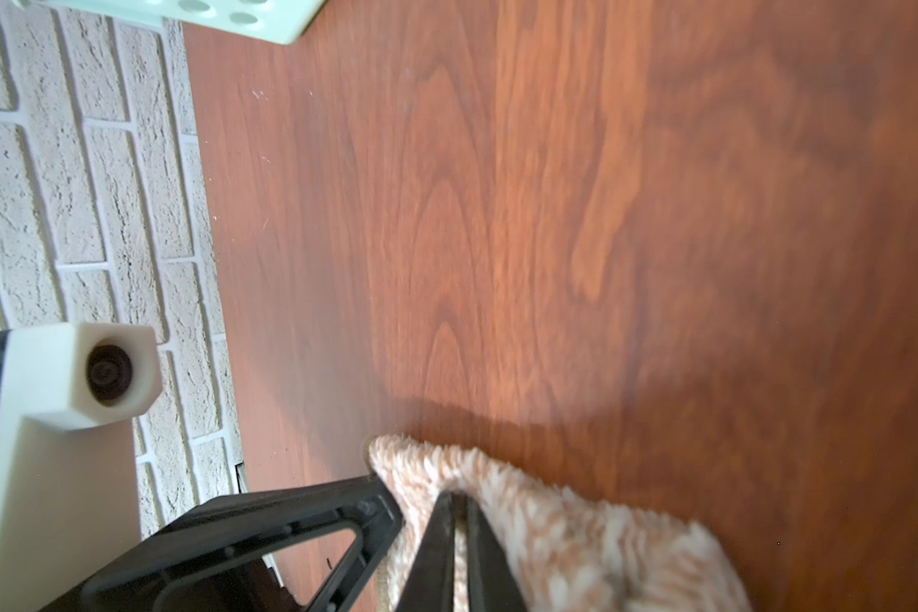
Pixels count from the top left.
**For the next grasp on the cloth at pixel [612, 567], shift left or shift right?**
Right, as far as I can tell.

